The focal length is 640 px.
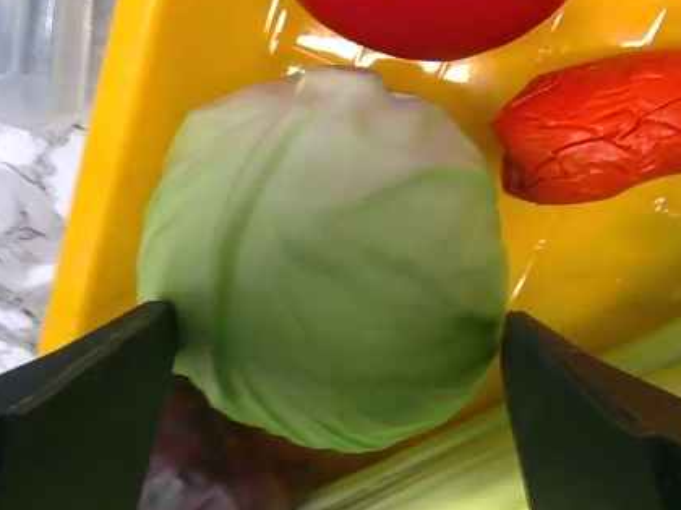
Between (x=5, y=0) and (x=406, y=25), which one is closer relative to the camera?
(x=406, y=25)

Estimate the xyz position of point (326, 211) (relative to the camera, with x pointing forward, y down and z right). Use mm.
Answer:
(126, -9, -3)

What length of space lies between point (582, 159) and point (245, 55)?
0.099 m

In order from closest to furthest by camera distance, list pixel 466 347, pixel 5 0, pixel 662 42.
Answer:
pixel 466 347 < pixel 662 42 < pixel 5 0

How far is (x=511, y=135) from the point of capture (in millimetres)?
158

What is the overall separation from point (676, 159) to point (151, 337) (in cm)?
13.1

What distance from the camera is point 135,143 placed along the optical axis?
0.158 metres

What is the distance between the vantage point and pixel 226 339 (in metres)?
0.137

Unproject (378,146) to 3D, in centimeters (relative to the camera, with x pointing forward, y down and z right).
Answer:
(12.8, -2.2, 0.8)

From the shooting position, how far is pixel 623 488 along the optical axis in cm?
8.0

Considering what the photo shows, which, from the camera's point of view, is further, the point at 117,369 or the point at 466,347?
the point at 466,347

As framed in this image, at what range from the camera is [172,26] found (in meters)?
0.150

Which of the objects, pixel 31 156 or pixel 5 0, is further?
pixel 31 156

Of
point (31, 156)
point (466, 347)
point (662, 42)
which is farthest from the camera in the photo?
point (31, 156)

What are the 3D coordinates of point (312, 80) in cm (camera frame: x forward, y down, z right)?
(13.7, -3.8, -0.6)

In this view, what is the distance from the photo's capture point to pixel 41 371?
10.1 centimetres

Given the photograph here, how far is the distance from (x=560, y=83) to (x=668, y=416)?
0.320 feet

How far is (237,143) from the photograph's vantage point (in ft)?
0.444

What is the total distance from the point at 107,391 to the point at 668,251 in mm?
164

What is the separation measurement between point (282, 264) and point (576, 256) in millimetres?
110

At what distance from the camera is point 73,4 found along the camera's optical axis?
20.5 cm

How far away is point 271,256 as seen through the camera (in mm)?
130

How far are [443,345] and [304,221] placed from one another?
41mm
